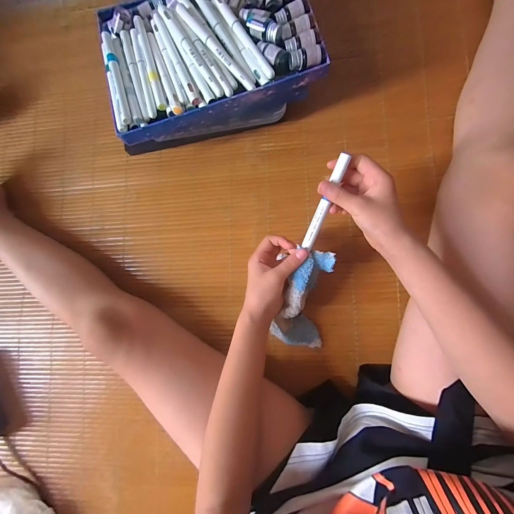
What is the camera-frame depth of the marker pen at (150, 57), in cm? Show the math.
Opposite edges: (136, 15), (163, 110)
True size across the line of sight ~ 12.6 cm
Size in pixels = sqrt((163 - 136)**2 + (110 - 15)**2) = 99 px
Focal length ~ 260 px
Depth = focal length * true size / size in pixels = 260 * 12.6 / 99 = 33.1 cm
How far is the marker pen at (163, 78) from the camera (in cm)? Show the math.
Opposite edges: (147, 33), (179, 114)
True size across the line of sight ~ 11.0 cm
Size in pixels = sqrt((179 - 147)**2 + (114 - 33)**2) = 87 px
Depth = focal length * true size / size in pixels = 260 * 11.0 / 87 = 32.9 cm
